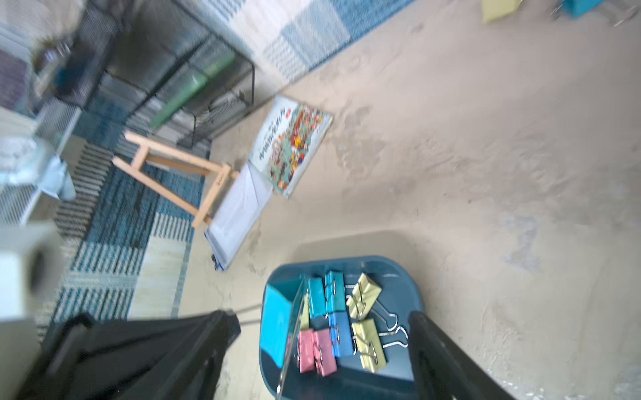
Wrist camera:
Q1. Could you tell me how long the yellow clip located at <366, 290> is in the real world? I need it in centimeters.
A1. 5.6 cm

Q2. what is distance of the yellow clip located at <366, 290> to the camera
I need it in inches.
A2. 12.3 in

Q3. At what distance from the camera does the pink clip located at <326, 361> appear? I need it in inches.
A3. 12.8 in

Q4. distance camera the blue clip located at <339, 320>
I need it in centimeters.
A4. 32.9 cm

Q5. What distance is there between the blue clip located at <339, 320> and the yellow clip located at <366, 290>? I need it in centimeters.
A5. 6.0 cm

